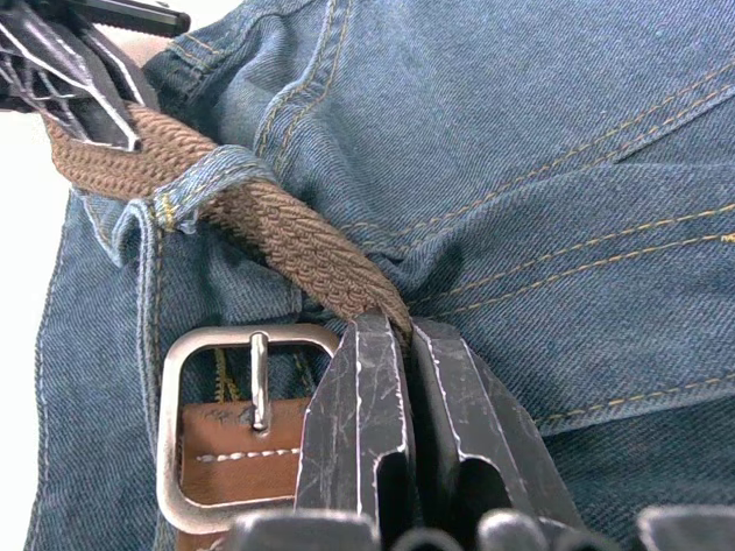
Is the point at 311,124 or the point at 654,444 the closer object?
the point at 654,444

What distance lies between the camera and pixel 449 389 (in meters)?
0.068

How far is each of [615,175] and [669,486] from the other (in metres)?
0.070

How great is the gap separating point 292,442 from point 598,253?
0.079 m

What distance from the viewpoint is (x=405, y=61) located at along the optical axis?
0.165 meters

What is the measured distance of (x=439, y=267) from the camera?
11.5cm

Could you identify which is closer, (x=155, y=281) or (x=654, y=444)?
(x=654, y=444)

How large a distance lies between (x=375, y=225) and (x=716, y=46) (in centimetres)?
10.7

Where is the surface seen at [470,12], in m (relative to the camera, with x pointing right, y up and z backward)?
(0.037, 0.095, -0.163)

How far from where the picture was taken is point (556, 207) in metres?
0.113

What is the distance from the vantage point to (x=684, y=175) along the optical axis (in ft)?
0.351

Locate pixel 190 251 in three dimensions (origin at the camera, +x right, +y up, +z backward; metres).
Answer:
(-0.045, 0.006, -0.118)

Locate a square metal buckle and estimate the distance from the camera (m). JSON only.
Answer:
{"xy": [185, 431], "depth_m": 0.092}

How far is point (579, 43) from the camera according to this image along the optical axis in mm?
141

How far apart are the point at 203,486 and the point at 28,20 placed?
150mm

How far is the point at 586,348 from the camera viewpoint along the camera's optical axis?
95 millimetres

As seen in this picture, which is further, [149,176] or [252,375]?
[149,176]

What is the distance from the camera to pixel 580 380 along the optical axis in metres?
0.092
